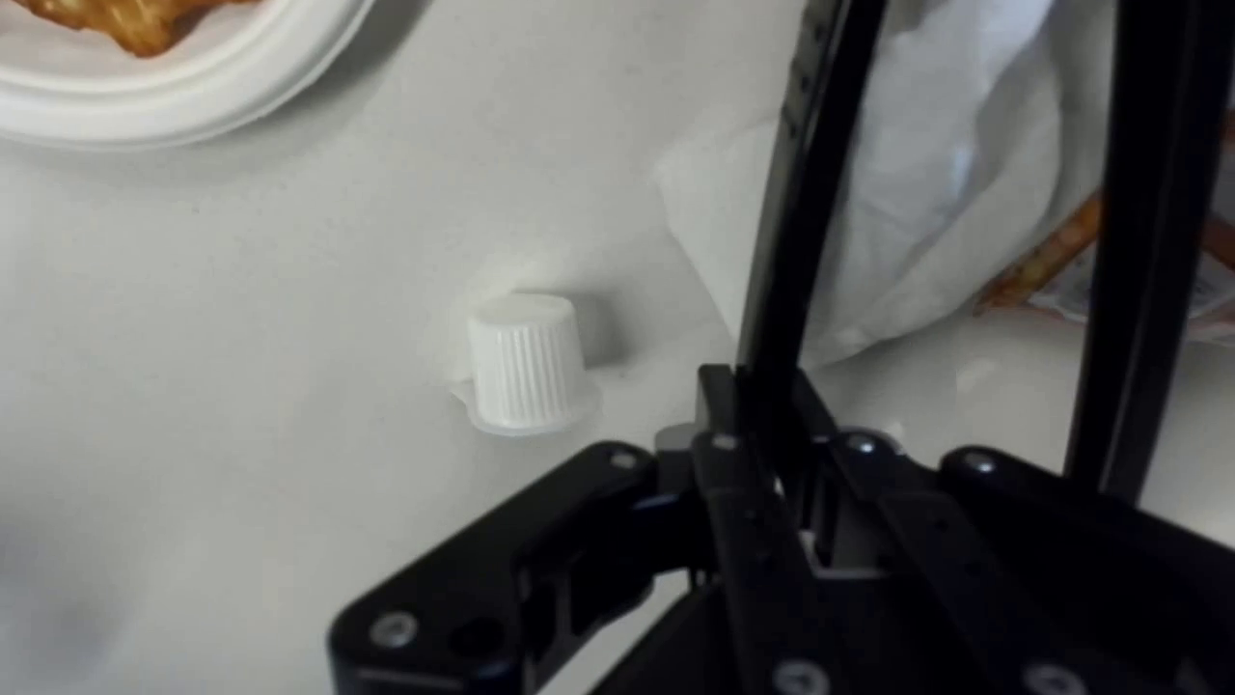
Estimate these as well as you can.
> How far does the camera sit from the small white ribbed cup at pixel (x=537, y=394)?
17.6 centimeters
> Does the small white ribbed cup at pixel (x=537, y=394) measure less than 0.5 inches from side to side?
no
